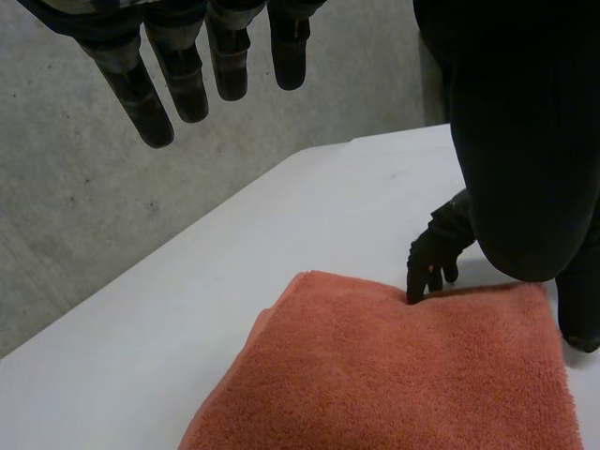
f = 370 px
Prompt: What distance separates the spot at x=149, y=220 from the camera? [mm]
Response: It's about 695 millimeters away.

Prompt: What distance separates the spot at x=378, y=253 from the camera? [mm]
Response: It's about 417 millimeters away.

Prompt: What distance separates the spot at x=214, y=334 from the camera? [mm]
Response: It's about 390 millimeters away.

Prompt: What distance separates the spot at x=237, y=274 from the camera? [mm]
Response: It's about 490 millimeters away.

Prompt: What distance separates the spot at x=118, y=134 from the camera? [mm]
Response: It's about 648 millimeters away.

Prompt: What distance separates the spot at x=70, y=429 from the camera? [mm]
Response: It's about 339 millimeters away.

